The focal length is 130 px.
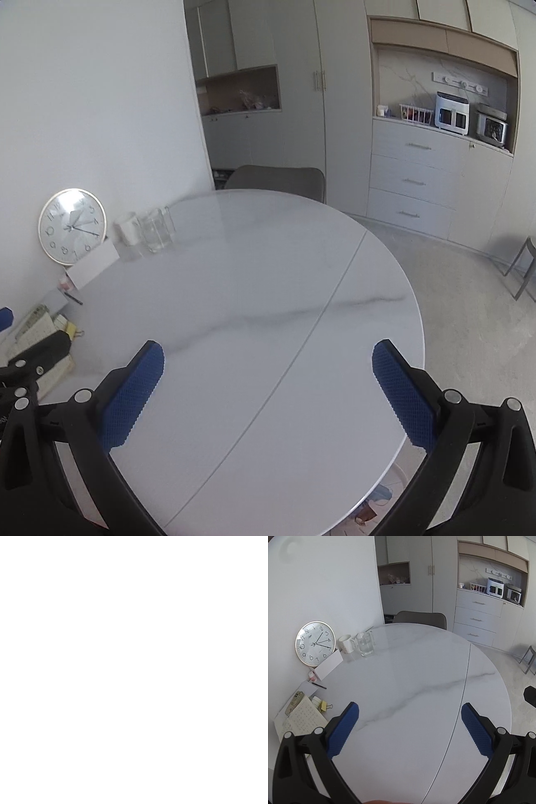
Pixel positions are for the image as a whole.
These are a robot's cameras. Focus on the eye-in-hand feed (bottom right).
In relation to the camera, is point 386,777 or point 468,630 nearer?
point 386,777

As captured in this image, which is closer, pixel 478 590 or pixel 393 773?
pixel 393 773

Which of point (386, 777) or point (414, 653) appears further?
point (414, 653)

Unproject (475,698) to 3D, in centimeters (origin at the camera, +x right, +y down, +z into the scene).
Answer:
(30.1, 11.9, 45.4)

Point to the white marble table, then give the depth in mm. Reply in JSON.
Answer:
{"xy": [412, 680], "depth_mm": 564}

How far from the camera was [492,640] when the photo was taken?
1800 millimetres

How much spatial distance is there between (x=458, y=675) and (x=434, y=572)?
73.55 inches

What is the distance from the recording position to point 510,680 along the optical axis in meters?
1.354

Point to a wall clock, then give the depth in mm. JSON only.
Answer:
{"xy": [315, 643], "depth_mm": 592}

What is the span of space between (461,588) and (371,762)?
7.410ft

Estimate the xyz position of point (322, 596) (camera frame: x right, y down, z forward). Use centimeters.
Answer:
(-48.1, -43.4, 55.7)

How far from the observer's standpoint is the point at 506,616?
1397mm

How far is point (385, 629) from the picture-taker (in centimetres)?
97.7

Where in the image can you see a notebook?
(303,721)

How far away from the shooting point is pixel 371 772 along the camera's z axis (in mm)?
296

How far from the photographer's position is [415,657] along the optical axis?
0.677 meters

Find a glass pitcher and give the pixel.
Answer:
(365,644)

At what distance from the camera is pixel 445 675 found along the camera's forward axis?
1.856ft

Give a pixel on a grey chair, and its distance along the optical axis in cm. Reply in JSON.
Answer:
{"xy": [420, 617], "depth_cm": 100.5}

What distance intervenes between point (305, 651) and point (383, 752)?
0.636m

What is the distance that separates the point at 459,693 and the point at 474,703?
7.8 cm

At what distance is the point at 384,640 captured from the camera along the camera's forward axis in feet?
2.797

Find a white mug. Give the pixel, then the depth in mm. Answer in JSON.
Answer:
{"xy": [347, 643], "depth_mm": 735}
